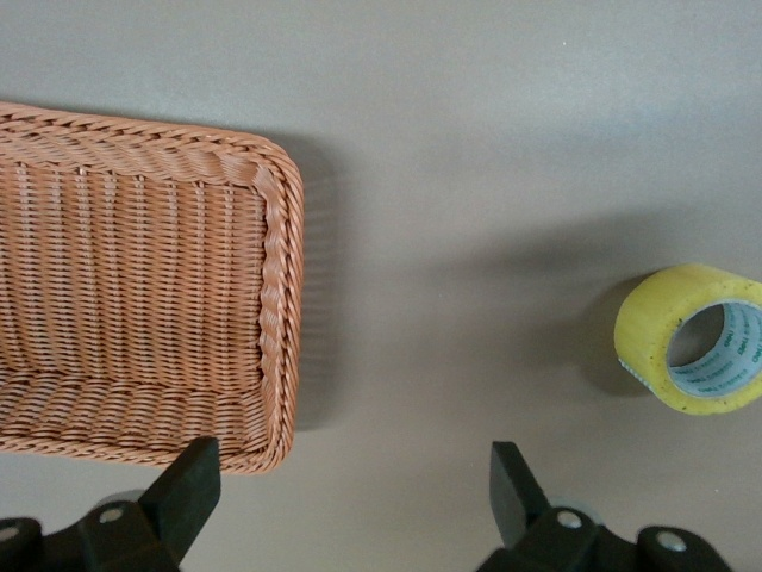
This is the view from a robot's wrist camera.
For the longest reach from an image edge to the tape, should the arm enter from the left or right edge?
left
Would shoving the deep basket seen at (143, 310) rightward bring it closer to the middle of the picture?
yes
